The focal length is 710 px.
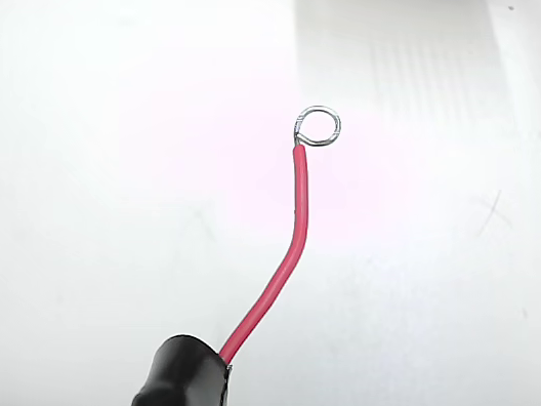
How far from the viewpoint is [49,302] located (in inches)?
9.32

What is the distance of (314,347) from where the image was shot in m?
0.230

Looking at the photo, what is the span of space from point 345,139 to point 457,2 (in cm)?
9.4

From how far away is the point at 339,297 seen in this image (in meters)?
0.238

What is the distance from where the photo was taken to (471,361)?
0.226m

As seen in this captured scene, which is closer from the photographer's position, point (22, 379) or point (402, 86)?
point (22, 379)

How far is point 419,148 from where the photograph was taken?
264mm

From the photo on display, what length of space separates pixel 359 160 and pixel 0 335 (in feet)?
0.482

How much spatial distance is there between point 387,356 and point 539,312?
0.193 ft

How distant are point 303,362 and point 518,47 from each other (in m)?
0.168

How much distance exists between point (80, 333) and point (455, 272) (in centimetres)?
13.2

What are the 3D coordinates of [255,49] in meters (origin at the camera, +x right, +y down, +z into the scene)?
(-0.006, -0.063, 0.286)

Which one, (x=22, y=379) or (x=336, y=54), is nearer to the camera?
(x=22, y=379)

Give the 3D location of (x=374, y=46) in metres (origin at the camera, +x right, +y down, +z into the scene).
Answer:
(0.043, -0.065, 0.287)

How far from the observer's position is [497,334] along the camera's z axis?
23.0 centimetres

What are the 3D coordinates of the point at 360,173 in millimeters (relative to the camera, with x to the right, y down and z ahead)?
(33, -11, 259)

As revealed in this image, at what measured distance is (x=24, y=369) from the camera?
0.225 metres

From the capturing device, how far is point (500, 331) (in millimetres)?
230

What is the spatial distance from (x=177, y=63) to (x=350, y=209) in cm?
9.5

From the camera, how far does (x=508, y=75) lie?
0.281 metres
